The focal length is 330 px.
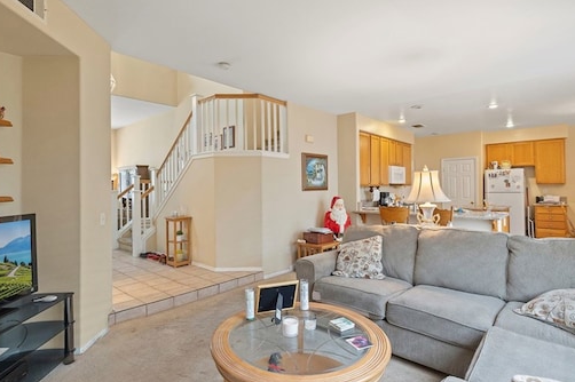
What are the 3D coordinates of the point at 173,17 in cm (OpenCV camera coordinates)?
(-87, -133, 245)

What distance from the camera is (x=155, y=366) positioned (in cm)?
234

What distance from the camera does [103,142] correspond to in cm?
279

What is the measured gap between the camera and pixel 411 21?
255 centimetres

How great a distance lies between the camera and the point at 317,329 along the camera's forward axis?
1.96m

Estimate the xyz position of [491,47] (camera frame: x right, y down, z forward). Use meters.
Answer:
(1.88, -1.32, 3.04)

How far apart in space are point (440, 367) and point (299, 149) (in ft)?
11.7

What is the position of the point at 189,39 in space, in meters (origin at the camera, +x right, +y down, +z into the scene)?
(-0.85, -1.32, 2.80)

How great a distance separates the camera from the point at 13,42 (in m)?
2.22

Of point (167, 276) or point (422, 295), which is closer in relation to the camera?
point (422, 295)

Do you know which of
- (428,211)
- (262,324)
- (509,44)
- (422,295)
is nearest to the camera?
(262,324)

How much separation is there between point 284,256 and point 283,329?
10.1 ft

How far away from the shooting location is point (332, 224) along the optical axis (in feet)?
16.8

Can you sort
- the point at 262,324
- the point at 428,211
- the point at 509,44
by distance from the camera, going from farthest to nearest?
1. the point at 428,211
2. the point at 509,44
3. the point at 262,324

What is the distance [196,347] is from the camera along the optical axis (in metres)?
2.64

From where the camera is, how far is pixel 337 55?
320cm

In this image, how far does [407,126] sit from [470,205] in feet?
8.17

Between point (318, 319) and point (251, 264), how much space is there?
8.58 feet

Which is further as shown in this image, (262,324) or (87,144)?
(87,144)

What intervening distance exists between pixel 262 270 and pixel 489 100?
4168mm

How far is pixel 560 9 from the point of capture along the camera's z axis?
7.96 ft

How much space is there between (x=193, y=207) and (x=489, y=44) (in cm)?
410
